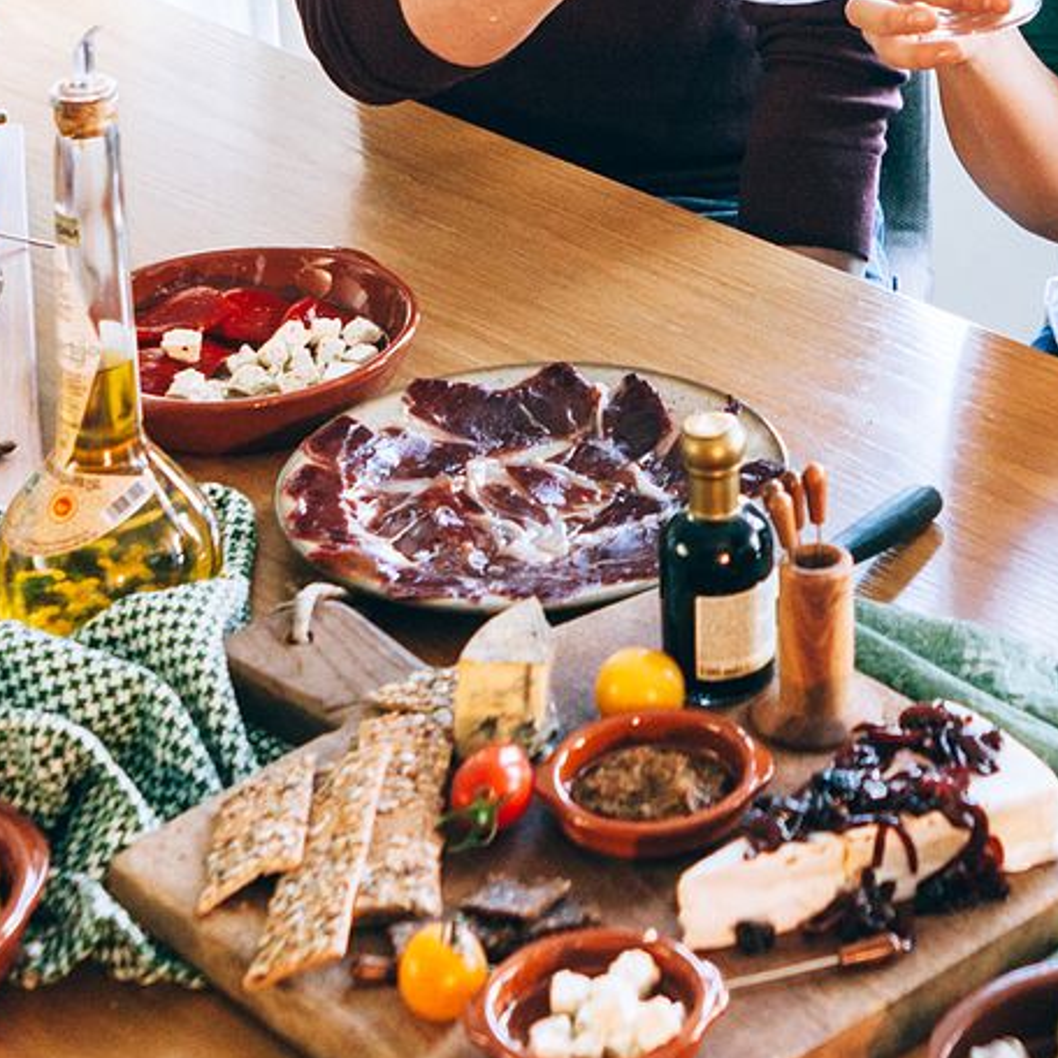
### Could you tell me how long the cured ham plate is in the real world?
0.22 meters

